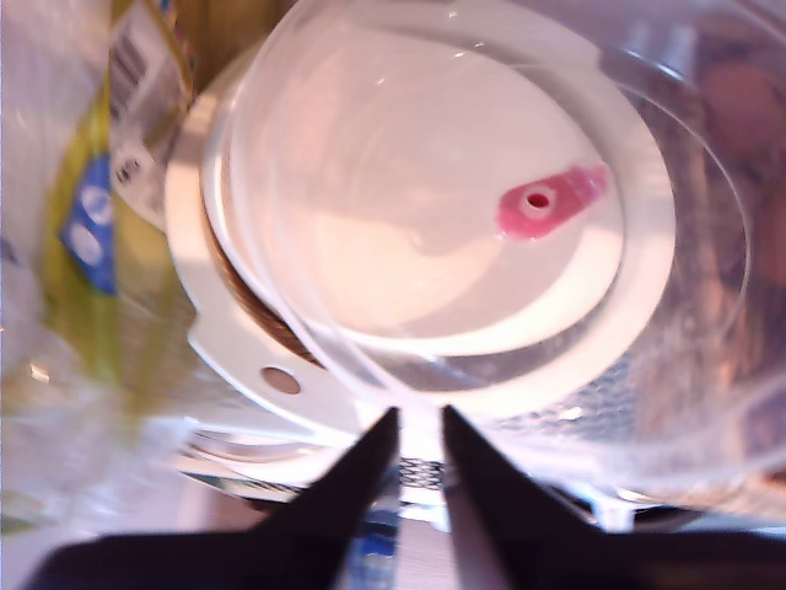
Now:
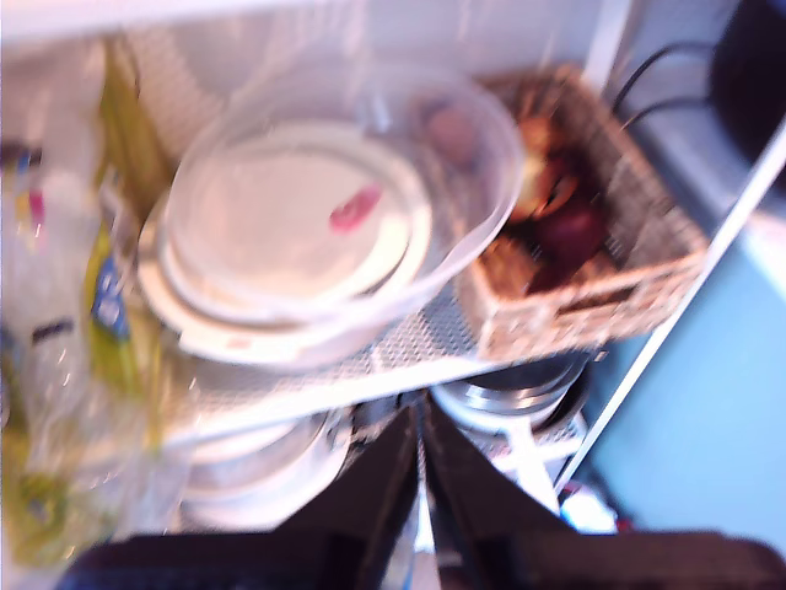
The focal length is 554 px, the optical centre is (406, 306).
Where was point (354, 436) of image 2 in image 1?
hidden
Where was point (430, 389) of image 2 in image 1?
hidden
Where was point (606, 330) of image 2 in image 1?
out of view
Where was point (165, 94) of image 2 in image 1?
out of view
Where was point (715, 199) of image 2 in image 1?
out of view
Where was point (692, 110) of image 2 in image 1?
out of view
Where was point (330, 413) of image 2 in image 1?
hidden
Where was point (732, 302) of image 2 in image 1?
out of view
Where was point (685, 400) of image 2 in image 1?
out of view
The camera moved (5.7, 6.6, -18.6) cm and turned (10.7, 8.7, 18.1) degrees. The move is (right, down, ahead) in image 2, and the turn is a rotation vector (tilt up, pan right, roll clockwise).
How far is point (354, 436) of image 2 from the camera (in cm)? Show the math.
Same point in image 1: hidden, so can't triangulate
Depth ≈ 83.7 cm
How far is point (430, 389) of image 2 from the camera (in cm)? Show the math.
Same point in image 1: hidden, so can't triangulate
Depth ≈ 76.4 cm
